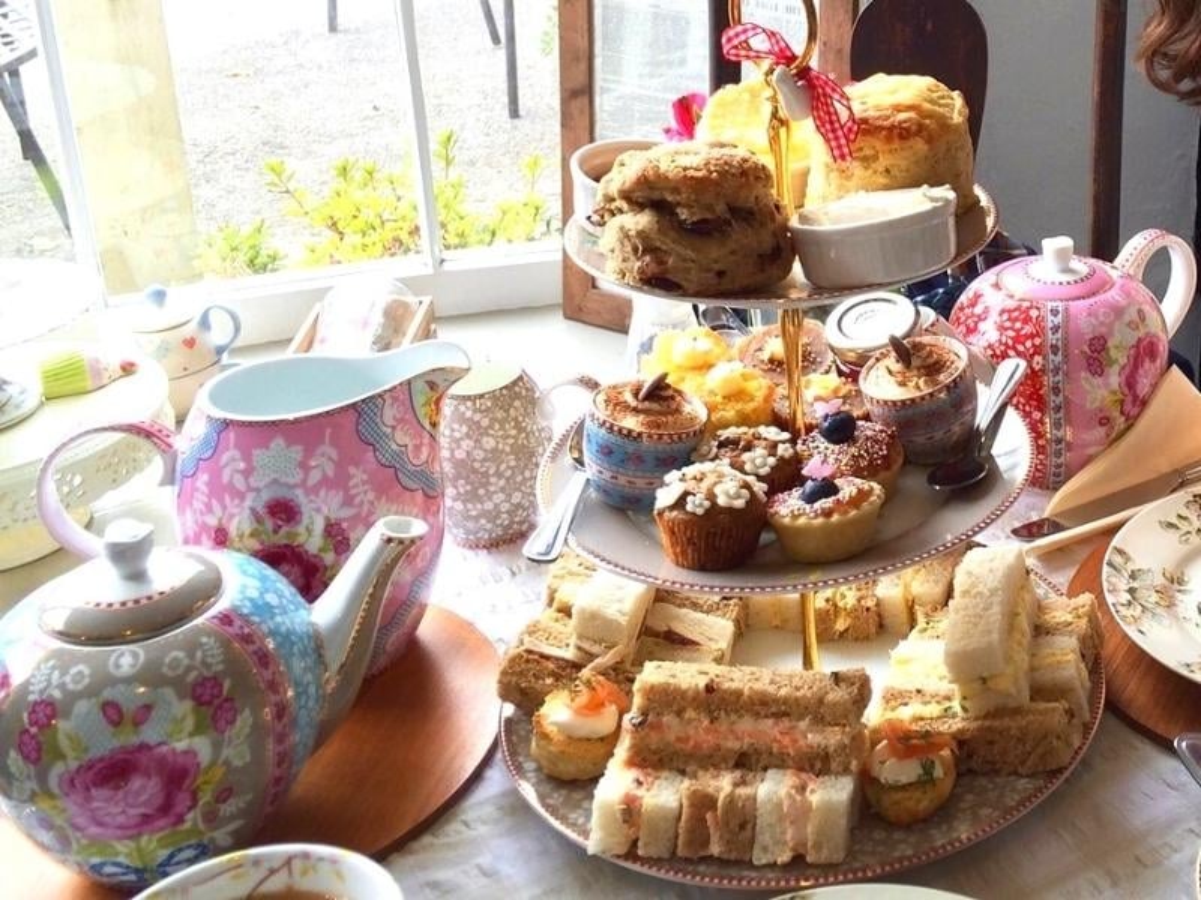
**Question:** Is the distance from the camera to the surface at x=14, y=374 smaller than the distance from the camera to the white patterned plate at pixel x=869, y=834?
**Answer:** no

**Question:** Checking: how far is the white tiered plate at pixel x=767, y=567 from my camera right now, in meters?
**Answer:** Roughly 0.97 meters from the viewpoint.

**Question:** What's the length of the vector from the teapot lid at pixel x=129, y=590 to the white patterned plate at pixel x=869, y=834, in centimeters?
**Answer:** It's about 34 centimeters.

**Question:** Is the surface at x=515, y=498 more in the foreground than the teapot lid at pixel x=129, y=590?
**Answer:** no

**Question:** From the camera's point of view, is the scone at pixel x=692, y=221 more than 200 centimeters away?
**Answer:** no

